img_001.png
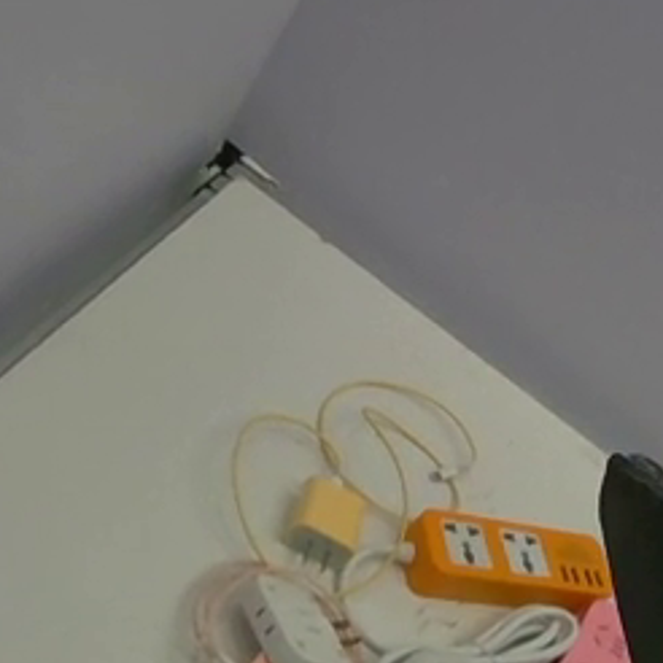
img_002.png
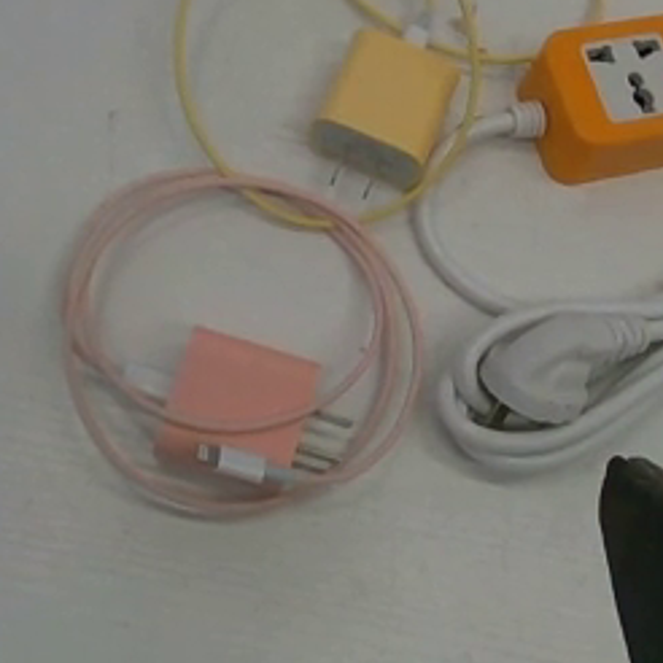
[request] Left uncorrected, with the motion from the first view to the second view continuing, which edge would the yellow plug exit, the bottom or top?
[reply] Top.
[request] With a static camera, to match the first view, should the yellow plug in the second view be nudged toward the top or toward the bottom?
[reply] Toward the bottom.
